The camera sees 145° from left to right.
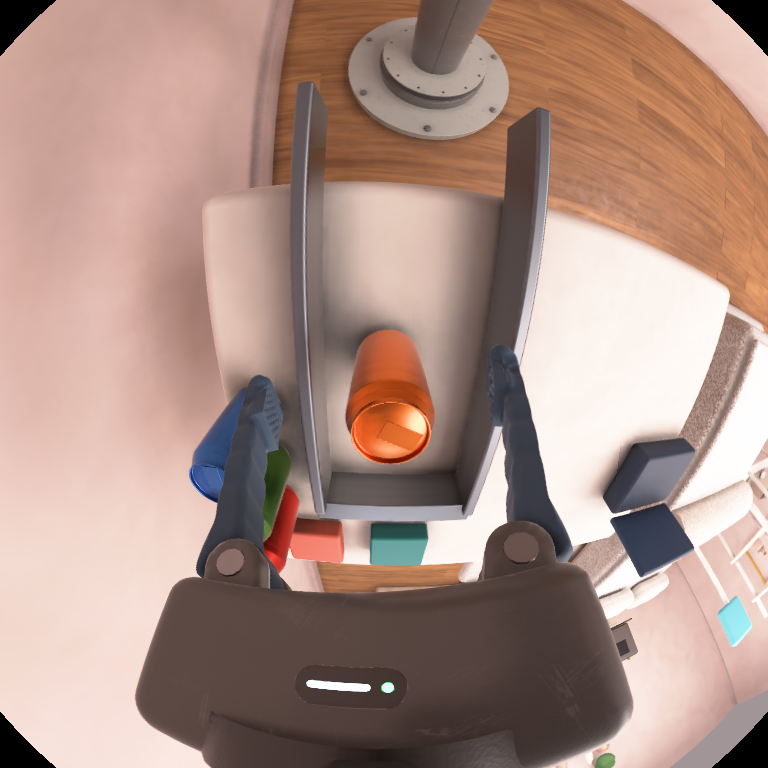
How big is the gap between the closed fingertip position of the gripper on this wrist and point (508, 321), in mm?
116

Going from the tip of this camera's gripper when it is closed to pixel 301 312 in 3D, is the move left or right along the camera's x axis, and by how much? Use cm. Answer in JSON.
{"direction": "left", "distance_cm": 5.4}

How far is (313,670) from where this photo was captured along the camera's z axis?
1.37 inches

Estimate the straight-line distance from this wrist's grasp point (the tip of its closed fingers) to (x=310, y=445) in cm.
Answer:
11.1

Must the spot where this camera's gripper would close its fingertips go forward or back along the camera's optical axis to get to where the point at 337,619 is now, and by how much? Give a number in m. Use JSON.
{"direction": "back", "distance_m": 0.132}

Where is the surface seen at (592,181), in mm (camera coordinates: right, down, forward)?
(799, -776, 788)

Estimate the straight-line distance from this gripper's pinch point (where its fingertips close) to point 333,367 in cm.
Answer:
11.8

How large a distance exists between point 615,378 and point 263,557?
0.385m

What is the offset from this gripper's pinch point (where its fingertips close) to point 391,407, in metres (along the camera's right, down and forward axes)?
(0.007, 0.014, -0.009)

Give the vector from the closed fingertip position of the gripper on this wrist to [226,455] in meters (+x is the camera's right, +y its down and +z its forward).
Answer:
(-0.113, 0.053, 0.021)

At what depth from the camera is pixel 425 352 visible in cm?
27.8

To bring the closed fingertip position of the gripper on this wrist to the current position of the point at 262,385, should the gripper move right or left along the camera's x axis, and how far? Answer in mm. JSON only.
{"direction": "left", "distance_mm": 66}

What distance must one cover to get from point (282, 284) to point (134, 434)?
41.8 centimetres

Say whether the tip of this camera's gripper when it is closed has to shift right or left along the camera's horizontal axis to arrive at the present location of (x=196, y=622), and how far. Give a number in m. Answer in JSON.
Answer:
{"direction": "left", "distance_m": 0.037}

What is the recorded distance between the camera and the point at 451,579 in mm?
2041

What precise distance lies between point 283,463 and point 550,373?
0.983 ft

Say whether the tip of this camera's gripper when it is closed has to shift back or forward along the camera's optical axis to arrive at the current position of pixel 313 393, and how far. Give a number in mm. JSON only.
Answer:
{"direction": "forward", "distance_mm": 57}

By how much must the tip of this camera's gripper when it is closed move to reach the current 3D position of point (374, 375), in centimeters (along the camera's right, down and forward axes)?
(-0.3, -0.4, 0.6)

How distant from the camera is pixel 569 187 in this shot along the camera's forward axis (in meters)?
0.814

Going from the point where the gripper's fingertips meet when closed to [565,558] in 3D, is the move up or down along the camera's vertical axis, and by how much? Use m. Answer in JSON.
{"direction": "down", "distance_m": 0.046}
